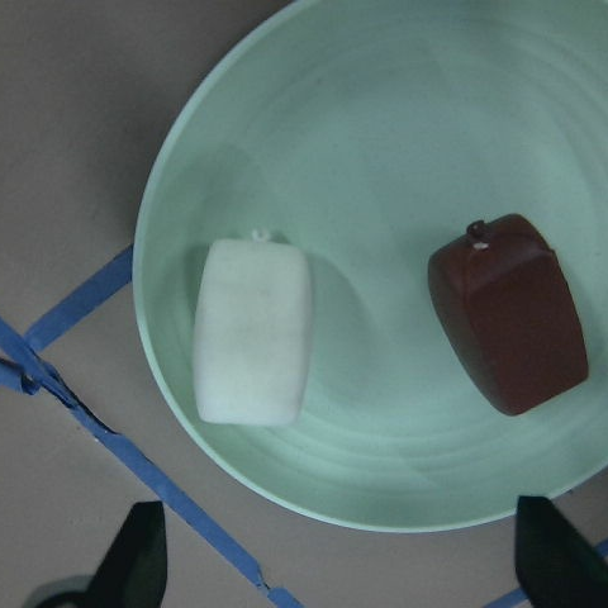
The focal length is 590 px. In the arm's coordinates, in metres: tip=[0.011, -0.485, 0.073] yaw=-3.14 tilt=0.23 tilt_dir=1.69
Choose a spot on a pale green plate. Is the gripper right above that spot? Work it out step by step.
Pale green plate: at (389, 152)
Spot straight below the gripper: (318, 390)
Offset right in the picture ≈ 0.025 m
Offset up in the picture ≈ 0.089 m
Picture right, in the arm's axes = (cos(yaw), sin(yaw)) = (cos(-3.14), sin(-3.14)) = (-1.000, -0.002)
Picture up, in the arm's axes = (-sin(yaw), cos(yaw)) = (0.002, -1.000)
Move = offset right × picture right + offset up × picture up = 0.025 × (-1.000, -0.002) + 0.089 × (0.002, -1.000) = (-0.025, -0.089) m
Goal = tip + move = (0.011, -0.485) + (-0.025, -0.089) = (-0.014, -0.574) m
Length of the move = √((-0.025)² + (-0.089)²) = 0.092 m
Lined up (within 0.02 m)? 0.092 ≥ 0.02, so no
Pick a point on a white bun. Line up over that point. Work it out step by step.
White bun: at (252, 331)
Spot straight below the gripper: (318, 390)
Offset right in the picture ≈ -0.022 m
Offset up in the picture ≈ 0.041 m
Picture right, in the arm's axes = (cos(yaw), sin(yaw)) = (cos(-3.14), sin(-3.14)) = (-1.000, -0.002)
Picture up, in the arm's axes = (-sin(yaw), cos(yaw)) = (0.002, -1.000)
Move = offset right × picture right + offset up × picture up = -0.022 × (-1.000, -0.002) + 0.041 × (0.002, -1.000) = (0.022, -0.041) m
Goal = tip + move = (0.011, -0.485) + (0.022, -0.041) = (0.033, -0.526) m
Length of the move = √(0.022² + (-0.041)²) = 0.047 m
Lined up before the move (within 0.02 m)? 0.047 ≥ 0.02, so no
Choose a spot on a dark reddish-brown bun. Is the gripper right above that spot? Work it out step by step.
Dark reddish-brown bun: at (511, 328)
Spot straight below the gripper: (318, 390)
Offset right in the picture ≈ 0.056 m
Offset up in the picture ≈ 0.040 m
Picture right, in the arm's axes = (cos(yaw), sin(yaw)) = (cos(-3.14), sin(-3.14)) = (-1.000, -0.002)
Picture up, in the arm's axes = (-sin(yaw), cos(yaw)) = (0.002, -1.000)
Move = offset right × picture right + offset up × picture up = 0.056 × (-1.000, -0.002) + 0.040 × (0.002, -1.000) = (-0.056, -0.040) m
Goal = tip + move = (0.011, -0.485) + (-0.056, -0.040) = (-0.045, -0.525) m
Length of the move = √((-0.056)² + (-0.040)²) = 0.069 m
Lined up (within 0.02 m)? 0.069 ≥ 0.02, so no
